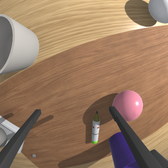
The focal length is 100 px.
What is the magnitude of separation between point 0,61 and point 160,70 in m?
0.33

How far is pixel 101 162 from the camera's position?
9.62 inches

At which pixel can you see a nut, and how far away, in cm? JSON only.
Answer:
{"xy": [34, 155], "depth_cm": 20.8}

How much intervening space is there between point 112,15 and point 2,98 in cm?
28.4

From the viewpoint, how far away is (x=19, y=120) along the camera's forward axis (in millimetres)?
183

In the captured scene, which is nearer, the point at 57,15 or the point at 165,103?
the point at 57,15

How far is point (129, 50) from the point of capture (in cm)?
17.1

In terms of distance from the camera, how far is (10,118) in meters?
0.18

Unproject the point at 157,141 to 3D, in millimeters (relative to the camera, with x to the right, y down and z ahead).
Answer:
(275, 215, 258)

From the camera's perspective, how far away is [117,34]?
162 millimetres

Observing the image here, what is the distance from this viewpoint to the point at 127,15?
15.4cm

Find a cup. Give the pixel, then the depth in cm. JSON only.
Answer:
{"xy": [121, 152], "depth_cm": 15.3}

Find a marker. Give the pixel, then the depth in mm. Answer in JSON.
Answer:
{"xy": [95, 128], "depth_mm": 187}

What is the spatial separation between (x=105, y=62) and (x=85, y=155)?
0.24 m

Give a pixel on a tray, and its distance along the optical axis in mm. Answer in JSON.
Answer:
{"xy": [3, 122], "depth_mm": 169}

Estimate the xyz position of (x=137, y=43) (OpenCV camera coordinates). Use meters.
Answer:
(0.108, -0.081, 0.169)

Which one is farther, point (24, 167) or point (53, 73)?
point (24, 167)

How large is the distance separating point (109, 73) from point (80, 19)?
0.370ft

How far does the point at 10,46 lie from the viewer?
0.471ft

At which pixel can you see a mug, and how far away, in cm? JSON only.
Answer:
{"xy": [1, 45], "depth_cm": 12.7}

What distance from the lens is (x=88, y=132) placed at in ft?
0.67

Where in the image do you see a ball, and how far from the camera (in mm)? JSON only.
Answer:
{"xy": [128, 104], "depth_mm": 140}
